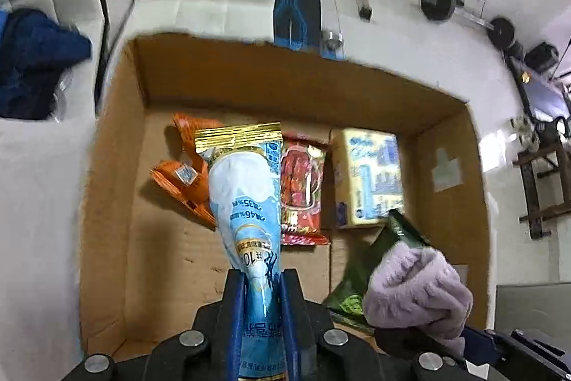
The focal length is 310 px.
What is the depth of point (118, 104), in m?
0.189
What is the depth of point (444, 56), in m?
1.356
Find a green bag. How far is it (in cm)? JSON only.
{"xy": [345, 300], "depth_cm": 24.6}
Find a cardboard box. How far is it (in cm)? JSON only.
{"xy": [151, 264], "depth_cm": 23.5}
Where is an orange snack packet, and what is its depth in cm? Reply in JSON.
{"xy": [185, 177], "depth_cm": 24.4}
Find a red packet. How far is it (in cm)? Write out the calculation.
Location: (302, 155)
Opposite edges: (303, 136), (305, 244)
Apparent size = √((305 − 303)² + (244 − 136)²) = 108 px
Actual size ≈ 9.6 cm
Depth = focal length × actual size ÷ apparent size = 310 × 9.6 ÷ 108 = 27.6 cm
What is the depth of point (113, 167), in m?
0.193
